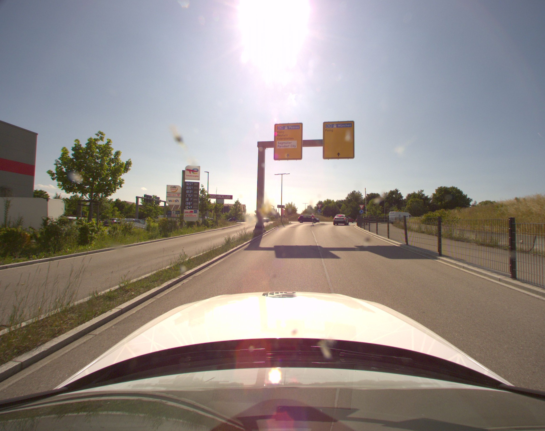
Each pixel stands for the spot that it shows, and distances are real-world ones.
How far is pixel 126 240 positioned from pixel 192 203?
382 inches

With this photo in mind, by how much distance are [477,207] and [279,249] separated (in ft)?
78.9

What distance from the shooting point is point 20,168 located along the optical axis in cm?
1832

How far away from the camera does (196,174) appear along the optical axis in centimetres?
1976

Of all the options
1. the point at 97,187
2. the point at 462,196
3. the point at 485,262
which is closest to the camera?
the point at 485,262

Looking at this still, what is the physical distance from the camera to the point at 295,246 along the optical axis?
9897 mm

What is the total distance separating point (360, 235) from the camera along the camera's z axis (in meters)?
14.3

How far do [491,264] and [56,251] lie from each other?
14.5m

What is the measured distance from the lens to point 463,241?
38.6 feet

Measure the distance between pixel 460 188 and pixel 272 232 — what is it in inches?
3239

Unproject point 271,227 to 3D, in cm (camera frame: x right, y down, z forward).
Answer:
(-50, 135, 2080)

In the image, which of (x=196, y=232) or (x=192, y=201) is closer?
(x=196, y=232)

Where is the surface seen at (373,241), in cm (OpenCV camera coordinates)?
(521, 146, 1095)

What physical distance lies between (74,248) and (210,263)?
248 inches

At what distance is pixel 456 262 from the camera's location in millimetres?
5938

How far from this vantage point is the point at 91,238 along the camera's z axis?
8.85 m

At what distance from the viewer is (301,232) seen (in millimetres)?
17396

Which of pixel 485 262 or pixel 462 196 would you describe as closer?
pixel 485 262

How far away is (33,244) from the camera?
289 inches

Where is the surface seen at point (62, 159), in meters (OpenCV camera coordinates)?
(-9.84, -2.50, 9.37)

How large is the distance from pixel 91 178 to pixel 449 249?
56.7ft

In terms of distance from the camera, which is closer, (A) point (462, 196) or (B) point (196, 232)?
(B) point (196, 232)

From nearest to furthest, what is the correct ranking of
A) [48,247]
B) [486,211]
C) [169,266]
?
[169,266] → [48,247] → [486,211]
